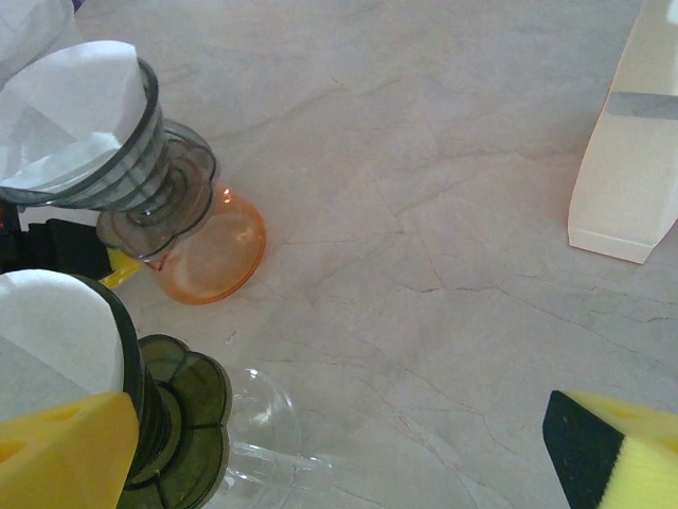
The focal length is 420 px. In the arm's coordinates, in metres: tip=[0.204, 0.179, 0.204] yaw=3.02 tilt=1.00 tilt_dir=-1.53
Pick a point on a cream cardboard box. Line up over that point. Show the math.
Cream cardboard box: at (625, 196)
Spot straight below the gripper: (417, 465)
Gap right in the image ~ 0.159 m
Gap up in the image ~ 0.158 m
Image right, in the arm's axes = (cos(yaw), sin(yaw)) = (cos(3.02), sin(3.02)) = (-0.993, 0.121)
Image up, in the arm's axes = (-sin(yaw), cos(yaw)) = (-0.121, -0.993)
Move = gap right * image right + gap up * image up = 0.159 * (-0.993, 0.121) + 0.158 * (-0.121, -0.993) = (-0.177, -0.138) m
Goal = tip + move = (0.204, 0.179) + (-0.177, -0.138) = (0.027, 0.041) m
Length of the move = sqrt((-0.177)**2 + (-0.138)**2) = 0.224 m
Already lined up (within 0.02 m)? 0.224 >= 0.02, so no
